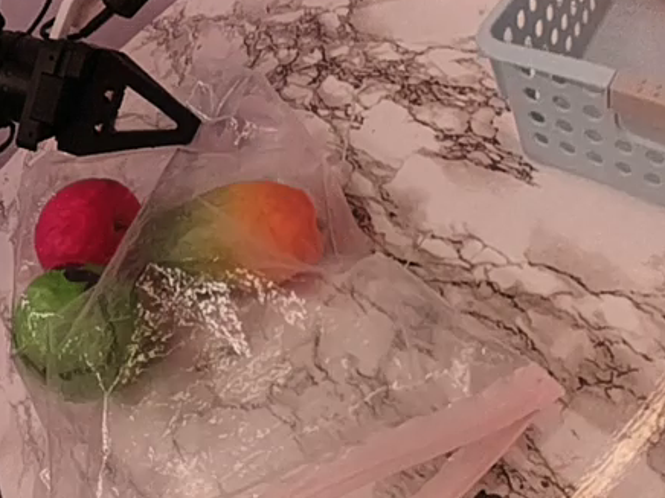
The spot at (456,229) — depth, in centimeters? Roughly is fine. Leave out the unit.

26

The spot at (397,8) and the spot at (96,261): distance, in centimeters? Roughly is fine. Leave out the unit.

29

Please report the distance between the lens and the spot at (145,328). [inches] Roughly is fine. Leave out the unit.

10

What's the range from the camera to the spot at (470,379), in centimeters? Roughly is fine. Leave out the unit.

22

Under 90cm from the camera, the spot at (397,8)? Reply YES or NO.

YES

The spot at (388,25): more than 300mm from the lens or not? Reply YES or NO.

YES

